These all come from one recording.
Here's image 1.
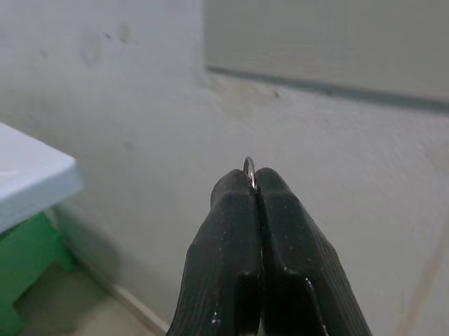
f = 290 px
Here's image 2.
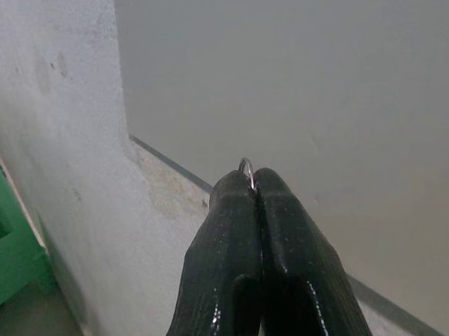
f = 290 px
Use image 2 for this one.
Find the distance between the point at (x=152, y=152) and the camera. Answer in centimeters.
22.0 cm
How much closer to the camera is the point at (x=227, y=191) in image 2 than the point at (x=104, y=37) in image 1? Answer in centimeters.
37.2 cm
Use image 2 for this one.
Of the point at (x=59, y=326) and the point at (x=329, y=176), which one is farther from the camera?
the point at (x=59, y=326)
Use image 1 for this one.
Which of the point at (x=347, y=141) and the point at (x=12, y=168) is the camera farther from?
the point at (x=12, y=168)
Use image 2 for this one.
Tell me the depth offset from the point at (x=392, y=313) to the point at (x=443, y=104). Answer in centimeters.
-3.0 cm
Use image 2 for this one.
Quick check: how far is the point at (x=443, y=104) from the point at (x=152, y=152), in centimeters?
18.3 cm
